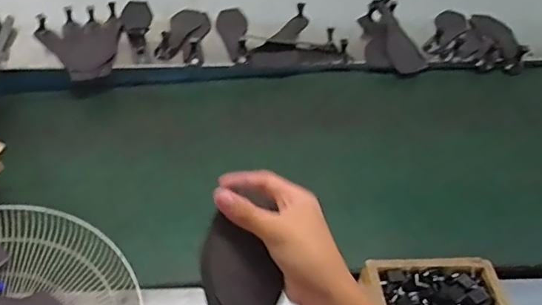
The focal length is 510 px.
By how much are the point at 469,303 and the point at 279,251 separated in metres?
0.42

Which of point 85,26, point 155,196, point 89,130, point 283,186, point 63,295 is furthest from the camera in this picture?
point 85,26

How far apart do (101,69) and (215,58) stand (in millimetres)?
265

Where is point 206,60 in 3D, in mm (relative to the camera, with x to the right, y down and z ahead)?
(-156, -212, 1194)

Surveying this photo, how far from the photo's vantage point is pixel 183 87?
3.692ft

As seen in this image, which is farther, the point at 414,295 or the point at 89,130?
the point at 89,130

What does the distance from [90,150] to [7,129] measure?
18.5cm

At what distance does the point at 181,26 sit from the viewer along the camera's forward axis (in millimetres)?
1267

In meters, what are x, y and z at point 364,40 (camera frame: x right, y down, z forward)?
(0.227, -0.278, 1.353)

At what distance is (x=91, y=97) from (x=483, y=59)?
2.916 feet

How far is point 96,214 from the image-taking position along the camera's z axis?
0.86 meters

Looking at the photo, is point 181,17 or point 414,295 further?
point 181,17

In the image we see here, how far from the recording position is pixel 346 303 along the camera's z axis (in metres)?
0.41

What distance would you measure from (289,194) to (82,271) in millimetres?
420

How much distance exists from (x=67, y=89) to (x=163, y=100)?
0.744 ft

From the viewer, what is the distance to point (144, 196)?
0.91 meters

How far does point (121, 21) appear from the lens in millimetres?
1246

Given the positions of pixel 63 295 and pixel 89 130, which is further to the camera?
pixel 89 130

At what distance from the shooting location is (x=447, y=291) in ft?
2.43

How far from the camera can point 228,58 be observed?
1.19 m

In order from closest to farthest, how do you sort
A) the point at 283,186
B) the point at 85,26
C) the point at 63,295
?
the point at 283,186 → the point at 63,295 → the point at 85,26

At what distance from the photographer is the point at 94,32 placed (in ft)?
3.96

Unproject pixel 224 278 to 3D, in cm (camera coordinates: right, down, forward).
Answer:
(-4.1, 11.0, 43.2)
